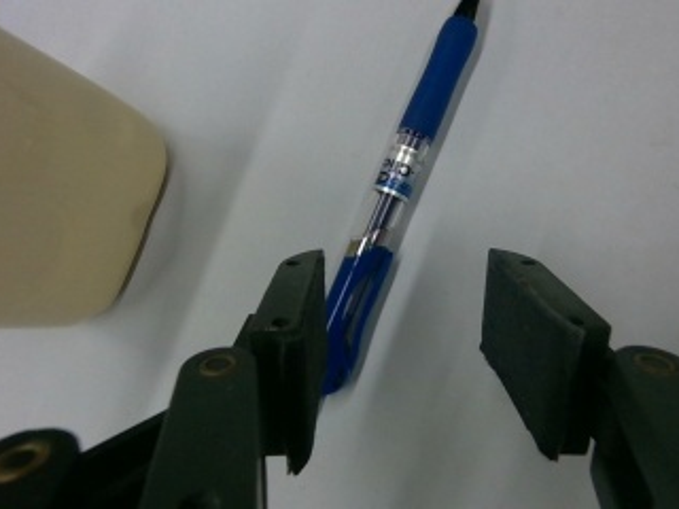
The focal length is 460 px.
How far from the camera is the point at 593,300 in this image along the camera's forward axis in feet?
0.40

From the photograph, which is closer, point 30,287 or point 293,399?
point 293,399

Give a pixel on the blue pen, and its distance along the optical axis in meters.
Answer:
[397,191], 0.138 meters

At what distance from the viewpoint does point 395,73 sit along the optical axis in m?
0.15

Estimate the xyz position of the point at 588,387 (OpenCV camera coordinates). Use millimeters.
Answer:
(39, 21, 69)

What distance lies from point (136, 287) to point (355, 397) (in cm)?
9.7

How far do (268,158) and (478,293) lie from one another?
89 mm

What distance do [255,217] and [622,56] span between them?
0.13 metres

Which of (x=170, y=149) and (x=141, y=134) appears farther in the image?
(x=170, y=149)

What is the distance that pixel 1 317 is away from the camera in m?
0.14

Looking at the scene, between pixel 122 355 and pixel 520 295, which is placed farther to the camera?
pixel 122 355

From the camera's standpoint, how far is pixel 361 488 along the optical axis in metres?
0.14

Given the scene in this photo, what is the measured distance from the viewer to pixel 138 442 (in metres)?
0.06

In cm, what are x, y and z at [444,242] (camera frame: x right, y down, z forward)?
(3.2, -0.4, 14.0)

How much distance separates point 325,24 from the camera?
0.17m

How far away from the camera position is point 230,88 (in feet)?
0.60

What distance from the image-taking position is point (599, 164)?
12.6 centimetres

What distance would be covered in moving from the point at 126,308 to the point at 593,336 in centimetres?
16.7
